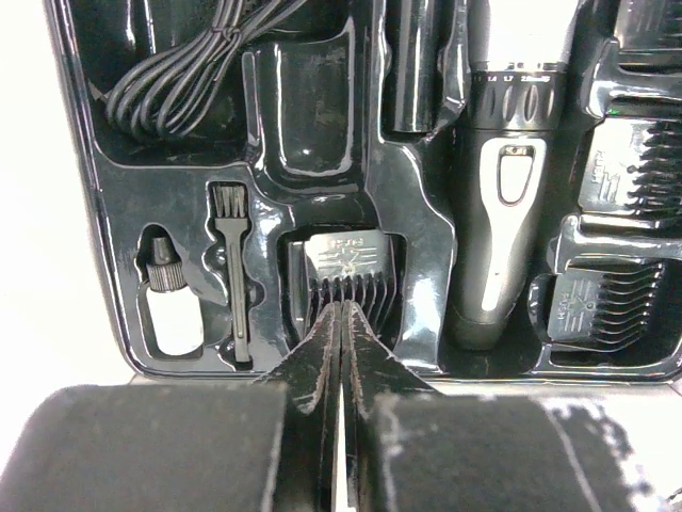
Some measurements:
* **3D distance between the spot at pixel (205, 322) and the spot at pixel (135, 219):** 2.0 in
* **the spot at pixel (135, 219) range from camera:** 6.4 in
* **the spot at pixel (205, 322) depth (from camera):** 7.2 in
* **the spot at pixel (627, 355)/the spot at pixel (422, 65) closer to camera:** the spot at pixel (422, 65)
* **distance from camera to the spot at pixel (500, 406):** 1.3 in
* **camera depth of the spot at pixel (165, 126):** 6.3 in
